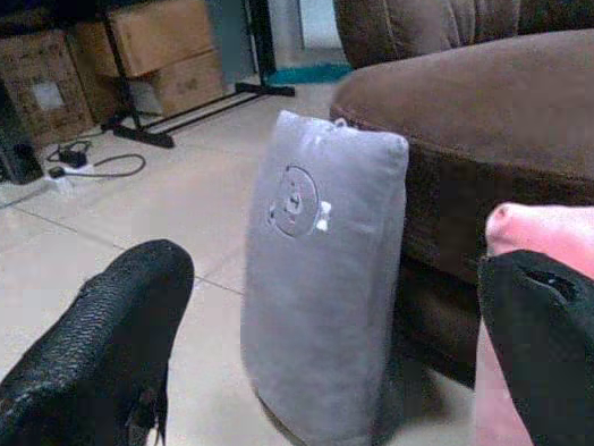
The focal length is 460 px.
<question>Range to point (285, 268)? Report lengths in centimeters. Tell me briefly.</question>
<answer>The camera sees point (285, 268) at a depth of 50.0 cm.</answer>
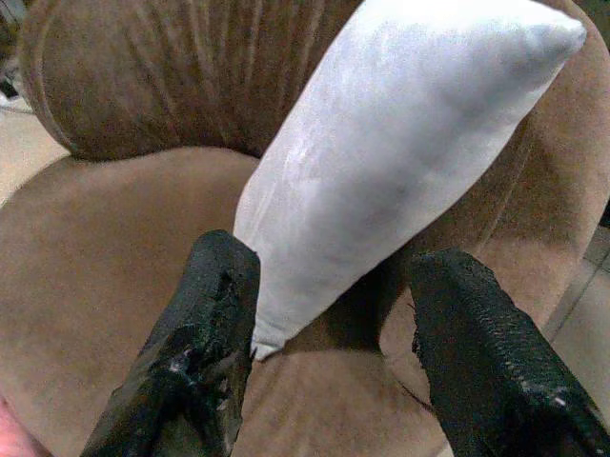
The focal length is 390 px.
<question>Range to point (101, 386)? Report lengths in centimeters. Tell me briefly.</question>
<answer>The camera sees point (101, 386) at a depth of 42.9 cm.</answer>
